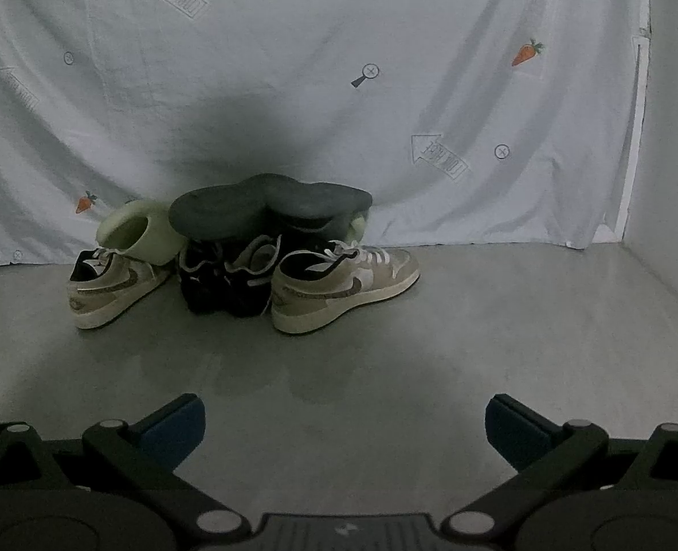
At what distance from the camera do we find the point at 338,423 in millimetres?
424

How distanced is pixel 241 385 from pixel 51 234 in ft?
2.150

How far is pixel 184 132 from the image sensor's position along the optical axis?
715 millimetres

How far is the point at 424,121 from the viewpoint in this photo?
710 millimetres

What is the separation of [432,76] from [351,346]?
478 mm

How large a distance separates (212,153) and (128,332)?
35.5 centimetres

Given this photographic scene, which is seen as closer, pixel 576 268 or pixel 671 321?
pixel 671 321

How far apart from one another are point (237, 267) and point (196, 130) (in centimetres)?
29.2

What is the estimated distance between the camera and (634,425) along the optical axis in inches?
14.68

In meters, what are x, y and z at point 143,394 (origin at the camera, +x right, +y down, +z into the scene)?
(-0.237, 0.142, 0.464)

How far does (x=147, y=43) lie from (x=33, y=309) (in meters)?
0.532

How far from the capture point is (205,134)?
2.359ft

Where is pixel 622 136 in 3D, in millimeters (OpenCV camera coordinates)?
(559, -285, 679)

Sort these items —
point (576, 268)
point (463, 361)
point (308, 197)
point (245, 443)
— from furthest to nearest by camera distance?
1. point (576, 268)
2. point (308, 197)
3. point (463, 361)
4. point (245, 443)

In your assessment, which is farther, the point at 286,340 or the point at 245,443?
the point at 286,340

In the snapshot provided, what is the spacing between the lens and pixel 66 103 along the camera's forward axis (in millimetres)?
669

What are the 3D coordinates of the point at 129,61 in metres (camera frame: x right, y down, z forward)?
(-0.382, -0.395, 0.640)

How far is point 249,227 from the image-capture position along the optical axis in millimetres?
592

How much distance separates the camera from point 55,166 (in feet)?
2.390

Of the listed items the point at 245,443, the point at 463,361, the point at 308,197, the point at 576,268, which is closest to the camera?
the point at 245,443

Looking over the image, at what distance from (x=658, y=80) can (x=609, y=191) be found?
264mm

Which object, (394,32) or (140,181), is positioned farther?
(140,181)

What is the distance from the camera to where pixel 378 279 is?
604 millimetres
